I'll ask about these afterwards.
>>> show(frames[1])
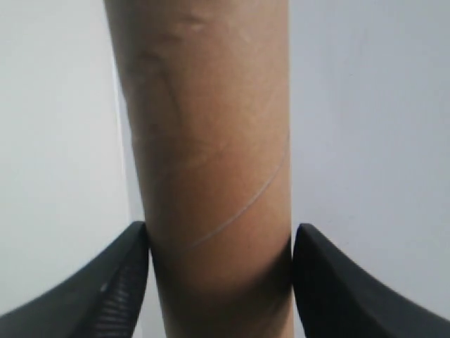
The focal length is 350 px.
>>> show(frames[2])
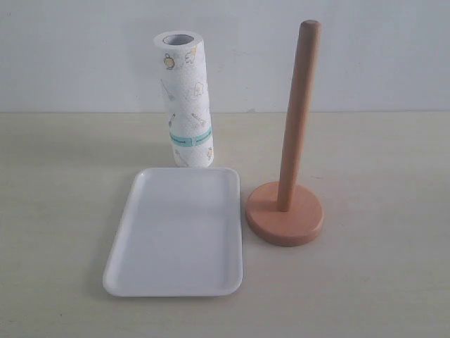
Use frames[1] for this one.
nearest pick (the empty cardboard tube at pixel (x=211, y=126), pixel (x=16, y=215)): the empty cardboard tube at pixel (x=211, y=126)
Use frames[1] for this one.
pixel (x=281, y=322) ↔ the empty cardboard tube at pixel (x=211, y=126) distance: 3 inches
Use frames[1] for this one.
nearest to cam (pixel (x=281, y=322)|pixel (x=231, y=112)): pixel (x=231, y=112)
